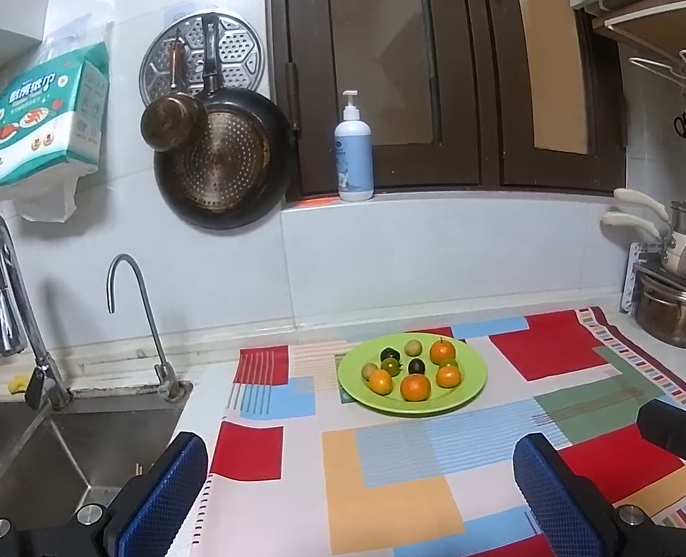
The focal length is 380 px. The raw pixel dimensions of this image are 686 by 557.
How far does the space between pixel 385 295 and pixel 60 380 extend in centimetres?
64.4

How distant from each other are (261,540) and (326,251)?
445 mm

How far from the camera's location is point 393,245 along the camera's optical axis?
62.5 cm

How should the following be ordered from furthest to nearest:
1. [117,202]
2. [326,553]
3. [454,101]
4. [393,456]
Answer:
[454,101] → [117,202] → [393,456] → [326,553]

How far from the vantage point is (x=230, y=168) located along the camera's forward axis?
1.717 ft

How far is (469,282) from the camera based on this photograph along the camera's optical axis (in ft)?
2.154

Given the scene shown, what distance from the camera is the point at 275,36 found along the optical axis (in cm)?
56.2

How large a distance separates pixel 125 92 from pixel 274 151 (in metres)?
0.297

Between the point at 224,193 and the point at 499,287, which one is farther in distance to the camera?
the point at 499,287

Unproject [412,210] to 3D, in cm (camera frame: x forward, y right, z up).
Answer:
(61.0, 11.4, 11.5)

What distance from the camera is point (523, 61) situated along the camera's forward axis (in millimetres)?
596

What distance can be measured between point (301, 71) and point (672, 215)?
0.757 metres

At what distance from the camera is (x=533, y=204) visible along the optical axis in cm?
62.0

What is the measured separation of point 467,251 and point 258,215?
35.9 cm

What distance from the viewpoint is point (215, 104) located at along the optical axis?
0.494m

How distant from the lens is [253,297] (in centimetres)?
63.2

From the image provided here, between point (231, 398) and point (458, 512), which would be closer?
point (458, 512)

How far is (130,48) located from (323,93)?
14.06 inches

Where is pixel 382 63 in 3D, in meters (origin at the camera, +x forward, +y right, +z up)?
(0.613, 0.066, 0.400)

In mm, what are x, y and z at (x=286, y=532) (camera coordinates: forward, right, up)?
(295, -57, -238)

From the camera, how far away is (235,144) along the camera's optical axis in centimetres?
51.2

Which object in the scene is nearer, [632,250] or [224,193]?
[224,193]

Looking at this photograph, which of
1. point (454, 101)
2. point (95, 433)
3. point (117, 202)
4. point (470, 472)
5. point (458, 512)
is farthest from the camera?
point (454, 101)
